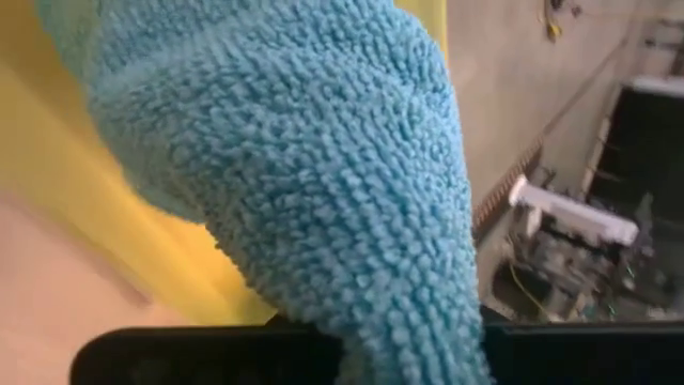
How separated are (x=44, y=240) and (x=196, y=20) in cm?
10.5

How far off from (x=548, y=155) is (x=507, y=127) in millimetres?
1282

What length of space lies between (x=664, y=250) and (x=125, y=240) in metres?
3.83

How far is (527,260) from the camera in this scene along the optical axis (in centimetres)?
358.0

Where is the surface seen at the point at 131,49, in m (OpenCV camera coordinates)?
(-0.048, -0.033, 0.080)

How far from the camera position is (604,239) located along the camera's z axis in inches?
119.72

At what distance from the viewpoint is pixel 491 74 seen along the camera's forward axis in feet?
6.66

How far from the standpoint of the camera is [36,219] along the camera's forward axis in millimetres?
120

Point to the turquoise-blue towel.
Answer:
(309, 160)

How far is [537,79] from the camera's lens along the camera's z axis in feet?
8.22

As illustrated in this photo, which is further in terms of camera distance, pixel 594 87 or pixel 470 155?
pixel 594 87

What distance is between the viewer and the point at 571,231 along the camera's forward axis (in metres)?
3.41

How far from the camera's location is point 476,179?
2.45 m

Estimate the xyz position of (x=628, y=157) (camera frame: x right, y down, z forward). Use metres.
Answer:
(3.202, -0.393, 3.787)

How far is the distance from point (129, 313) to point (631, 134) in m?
5.02

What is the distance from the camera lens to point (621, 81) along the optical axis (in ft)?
13.57

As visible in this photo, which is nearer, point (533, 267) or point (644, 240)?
point (644, 240)

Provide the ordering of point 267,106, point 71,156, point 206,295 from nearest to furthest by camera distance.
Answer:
point 267,106
point 71,156
point 206,295
